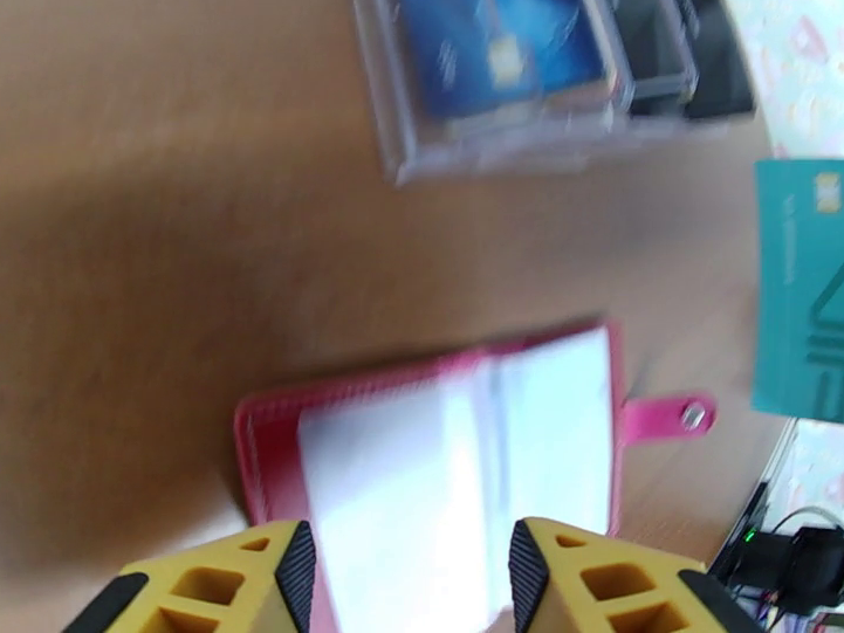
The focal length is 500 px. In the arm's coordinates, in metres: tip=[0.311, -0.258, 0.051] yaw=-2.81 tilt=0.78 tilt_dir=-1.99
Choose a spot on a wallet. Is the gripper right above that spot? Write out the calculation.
Wallet: pixel (413, 463)
Spot straight below the gripper: (340, 480)
Error right in the image ~ 0.023 m
Error up in the image ~ 0.002 m
Image right, in the arm's axes = (cos(yaw), sin(yaw)) = (cos(-2.81), sin(-2.81)) = (-0.946, -0.326)
Image up, in the arm's axes = (-sin(yaw), cos(yaw)) = (0.326, -0.946)
Move = error right * image right + error up * image up = 0.023 * (-0.946, -0.326) + 0.002 * (0.326, -0.946) = (-0.021, -0.009) m
New position = tip + move = (0.311, -0.258) + (-0.021, -0.009) = (0.290, -0.267) m
Distance to move = sqrt((-0.021)**2 + (-0.009)**2) = 0.023 m
Lined up (within 0.02 m)? 0.023 >= 0.02, so no
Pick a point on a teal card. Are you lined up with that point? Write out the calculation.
Teal card: pixel (827, 212)
Spot straight below the gripper: (340, 480)
Error right in the image ~ 0.104 m
Error up in the image ~ 0.073 m
Image right, in the arm's axes = (cos(yaw), sin(yaw)) = (cos(-2.81), sin(-2.81)) = (-0.946, -0.326)
Image up, in the arm's axes = (-sin(yaw), cos(yaw)) = (0.326, -0.946)
Move = error right * image right + error up * image up = 0.104 * (-0.946, -0.326) + 0.073 * (0.326, -0.946) = (-0.075, -0.103) m
New position = tip + move = (0.311, -0.258) + (-0.075, -0.103) = (0.236, -0.361) m
Distance to move = sqrt((-0.075)**2 + (-0.103)**2) = 0.127 m
Lined up (within 0.02 m)? 0.127 >= 0.02, so no
